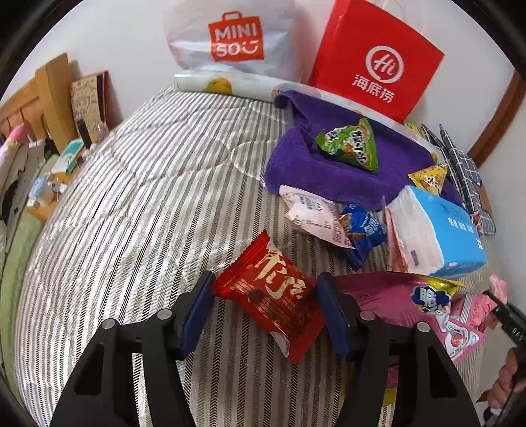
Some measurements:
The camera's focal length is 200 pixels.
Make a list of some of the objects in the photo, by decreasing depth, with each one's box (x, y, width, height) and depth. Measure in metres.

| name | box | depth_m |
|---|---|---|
| yellow snack packet | [408, 162, 40, 33] | 0.249 |
| green snack packet | [316, 118, 62, 55] | 0.211 |
| purple towel | [265, 91, 197, 119] | 0.165 |
| blue snack packet | [339, 204, 46, 67] | 0.157 |
| light pink snack packet | [279, 185, 75, 64] | 0.140 |

